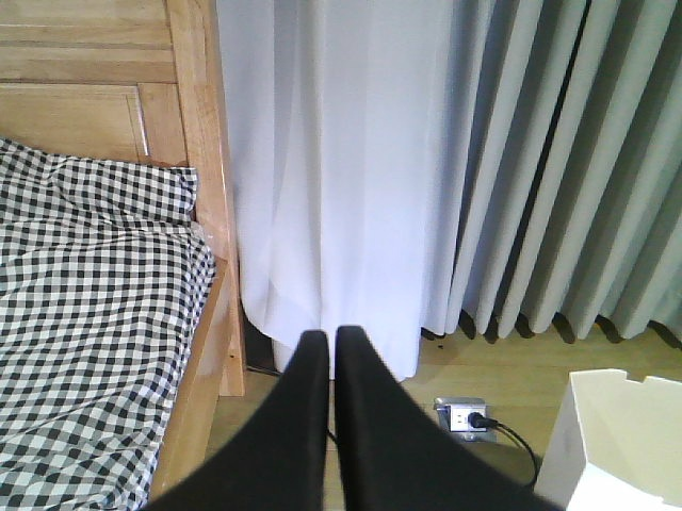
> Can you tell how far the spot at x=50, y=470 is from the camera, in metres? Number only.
0.506
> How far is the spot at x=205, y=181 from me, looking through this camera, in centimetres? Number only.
97.1
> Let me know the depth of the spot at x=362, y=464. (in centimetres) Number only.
6.9
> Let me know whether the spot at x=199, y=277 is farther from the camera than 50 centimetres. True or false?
true
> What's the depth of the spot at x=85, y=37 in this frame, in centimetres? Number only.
84.0
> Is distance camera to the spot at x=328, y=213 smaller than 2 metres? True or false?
true
